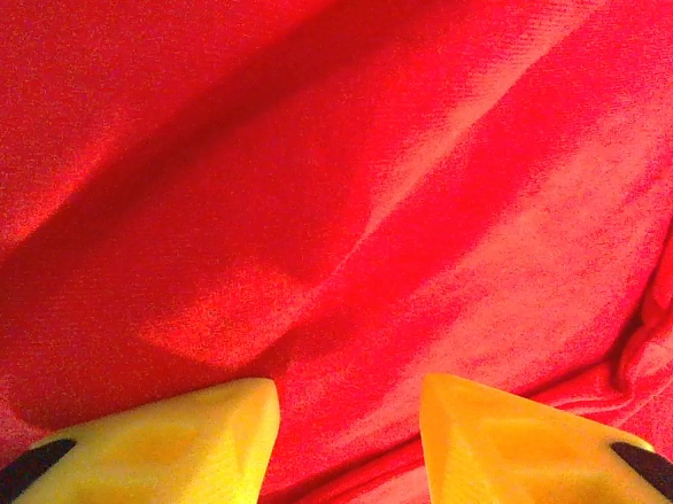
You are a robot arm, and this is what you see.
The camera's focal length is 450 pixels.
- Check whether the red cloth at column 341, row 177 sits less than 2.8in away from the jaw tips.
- Yep.
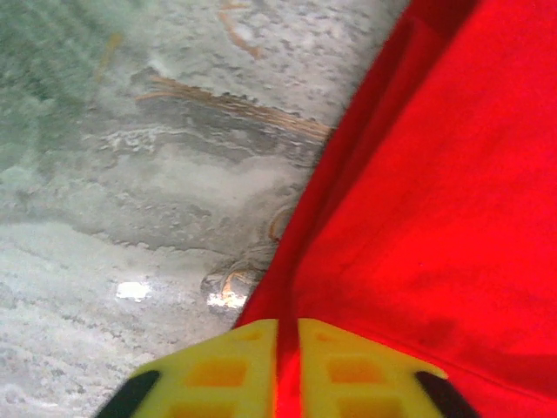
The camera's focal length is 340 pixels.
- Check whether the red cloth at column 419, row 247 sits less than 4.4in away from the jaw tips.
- Yep.
